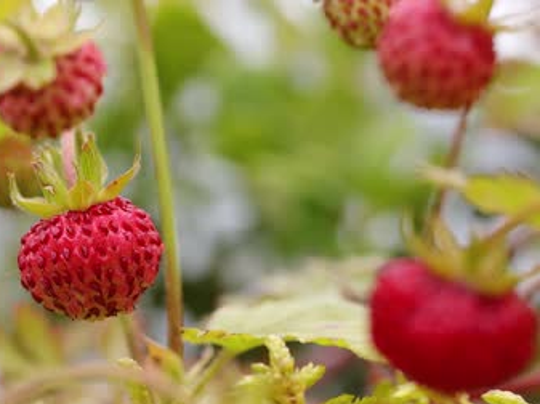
| estimated width of the ripe red strawberry at 87,239 | 0.5 inches |
| the green sepal at 82,185 real-world length | 0.4 inches |
